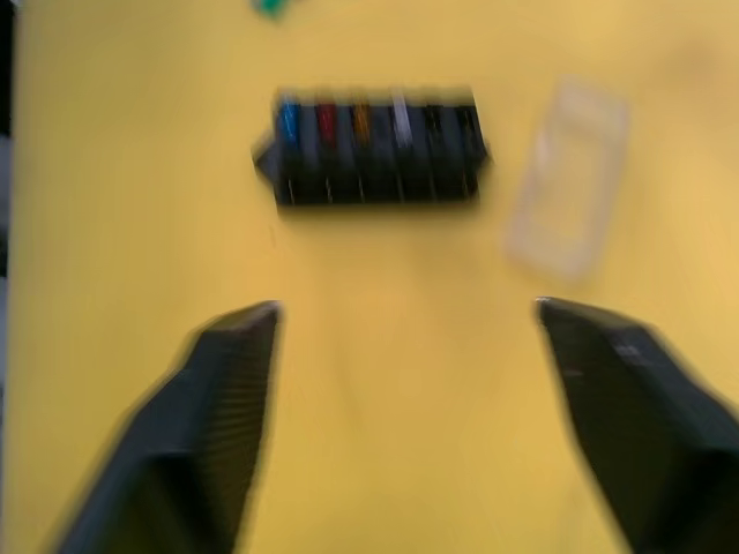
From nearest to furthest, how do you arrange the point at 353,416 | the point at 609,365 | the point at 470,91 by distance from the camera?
the point at 609,365 < the point at 353,416 < the point at 470,91

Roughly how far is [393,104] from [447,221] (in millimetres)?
54

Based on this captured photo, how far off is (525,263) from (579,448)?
0.381 ft

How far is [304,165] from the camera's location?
6.96 inches

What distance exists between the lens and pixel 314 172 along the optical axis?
17.9 cm

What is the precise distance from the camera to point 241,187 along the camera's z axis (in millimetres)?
195

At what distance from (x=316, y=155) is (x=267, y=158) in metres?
0.025

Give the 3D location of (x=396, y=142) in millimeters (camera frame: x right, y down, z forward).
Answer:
(10, -53, 182)

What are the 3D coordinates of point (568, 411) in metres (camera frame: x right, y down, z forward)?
(0.039, 0.027, 0.090)

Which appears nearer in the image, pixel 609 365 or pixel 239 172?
pixel 609 365

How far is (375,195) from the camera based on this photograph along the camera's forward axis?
7.46 inches

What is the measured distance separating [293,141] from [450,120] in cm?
6.5

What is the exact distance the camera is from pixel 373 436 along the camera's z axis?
157 millimetres

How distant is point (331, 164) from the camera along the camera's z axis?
0.582 ft

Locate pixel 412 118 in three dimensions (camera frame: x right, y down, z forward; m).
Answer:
(0.017, -0.064, 0.187)

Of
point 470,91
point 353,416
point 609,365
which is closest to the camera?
point 609,365

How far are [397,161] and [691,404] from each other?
0.138 meters

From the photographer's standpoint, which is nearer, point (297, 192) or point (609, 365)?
point (609, 365)

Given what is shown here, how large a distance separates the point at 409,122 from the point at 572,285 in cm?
9.6

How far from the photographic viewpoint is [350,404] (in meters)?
0.160

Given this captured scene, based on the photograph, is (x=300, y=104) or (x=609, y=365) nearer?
(x=609, y=365)

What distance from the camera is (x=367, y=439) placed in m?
0.156

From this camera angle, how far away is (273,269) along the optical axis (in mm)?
183
